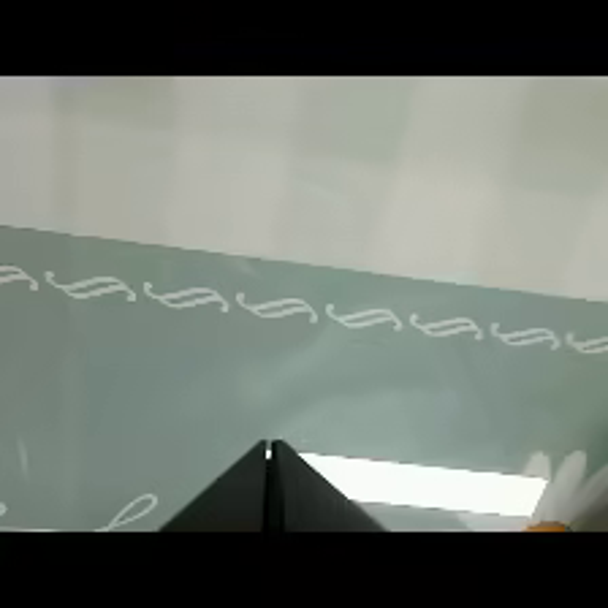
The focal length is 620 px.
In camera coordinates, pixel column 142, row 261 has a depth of 25 centimetres.
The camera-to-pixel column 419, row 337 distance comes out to 28 centimetres.
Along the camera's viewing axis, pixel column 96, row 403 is 27 centimetres out.
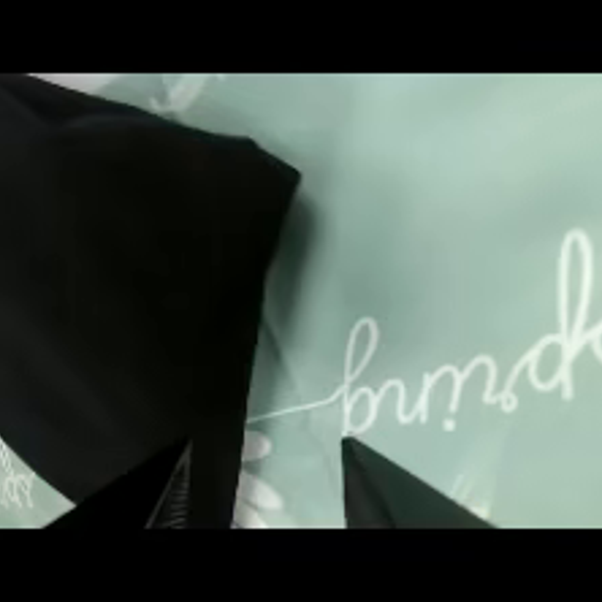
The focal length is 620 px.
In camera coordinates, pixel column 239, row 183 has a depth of 20 centimetres.
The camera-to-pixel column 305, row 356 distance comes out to 23 centimetres.
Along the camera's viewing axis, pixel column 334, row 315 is 22 centimetres out.
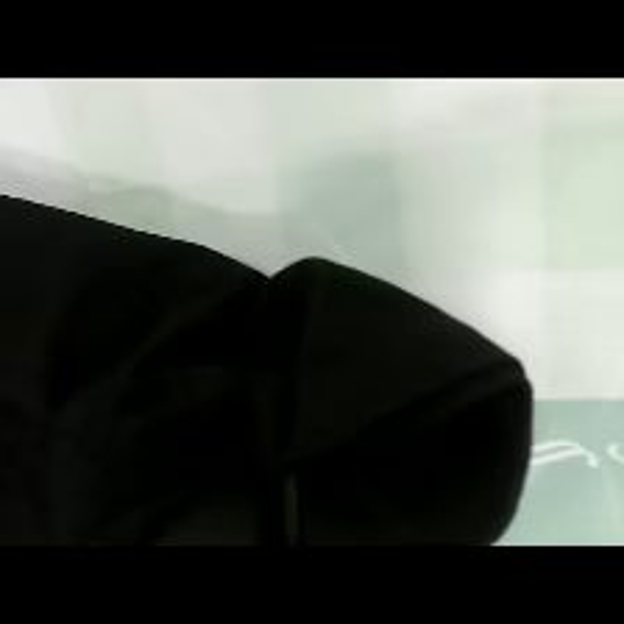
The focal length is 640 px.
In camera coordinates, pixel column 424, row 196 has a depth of 20 centimetres.
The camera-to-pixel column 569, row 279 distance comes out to 20 centimetres.
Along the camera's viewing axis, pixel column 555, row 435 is 22 centimetres out.
